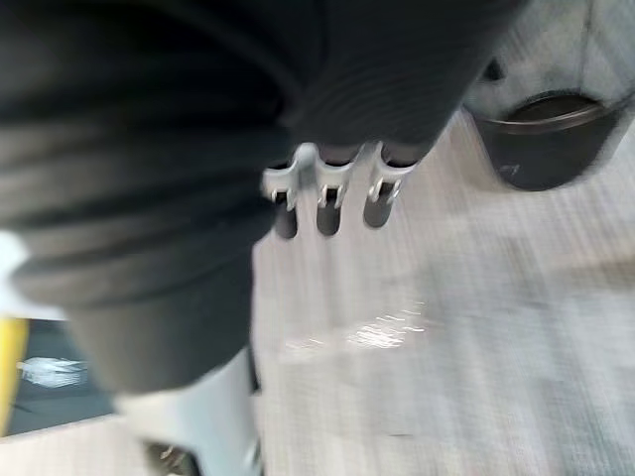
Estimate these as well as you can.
Input: Please determine whether the surface at (566, 263) is closer to the camera than the surface at (81, 192).
Output: No.
Input: How far back from the lens is the surface at (394, 354) (centimetres)? A rough figure will do.
Output: I'd estimate 60 cm.
Input: Please tell me the depth of the surface at (416, 156) as seen from the camera. In centimetres, please. A rough figure will do.
Output: 11 cm.
